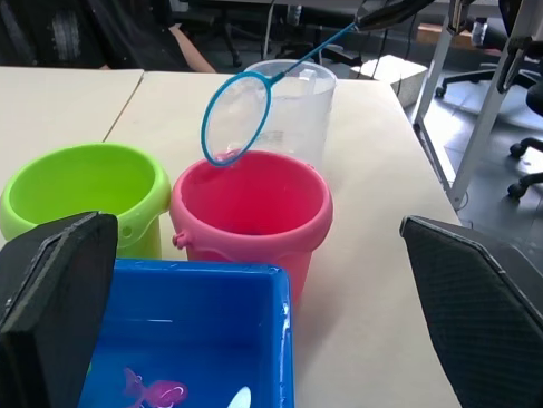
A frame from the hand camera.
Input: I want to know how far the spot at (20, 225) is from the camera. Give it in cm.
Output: It's roughly 24.2 centimeters from the lens.
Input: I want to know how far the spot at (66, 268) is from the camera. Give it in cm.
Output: It's roughly 6.5 centimeters from the lens.
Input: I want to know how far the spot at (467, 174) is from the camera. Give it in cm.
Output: It's roughly 136.5 centimeters from the lens.
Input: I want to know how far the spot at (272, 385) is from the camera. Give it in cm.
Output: It's roughly 18.9 centimeters from the lens.
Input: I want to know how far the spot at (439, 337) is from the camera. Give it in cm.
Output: It's roughly 8.3 centimeters from the lens.
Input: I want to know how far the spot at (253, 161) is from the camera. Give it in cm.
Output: It's roughly 31.3 centimeters from the lens.
